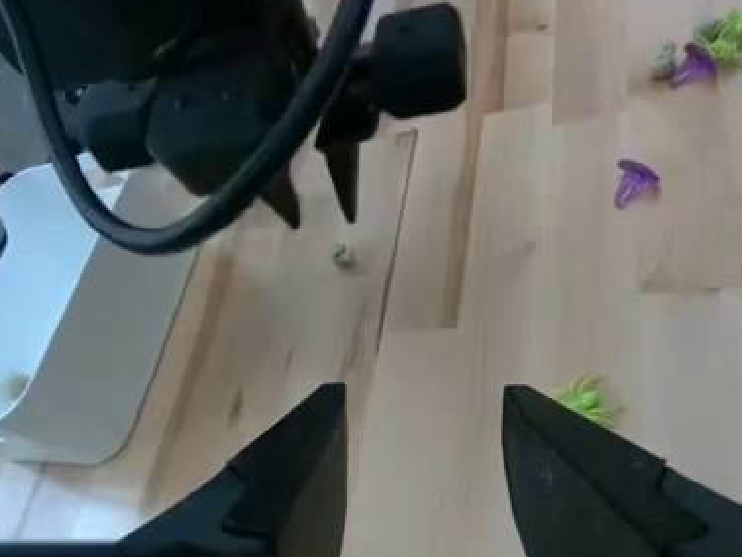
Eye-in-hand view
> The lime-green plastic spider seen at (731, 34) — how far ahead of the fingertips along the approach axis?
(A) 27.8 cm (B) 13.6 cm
A
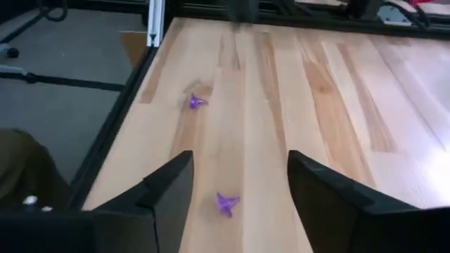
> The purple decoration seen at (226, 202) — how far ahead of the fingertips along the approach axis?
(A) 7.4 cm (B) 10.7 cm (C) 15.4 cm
A
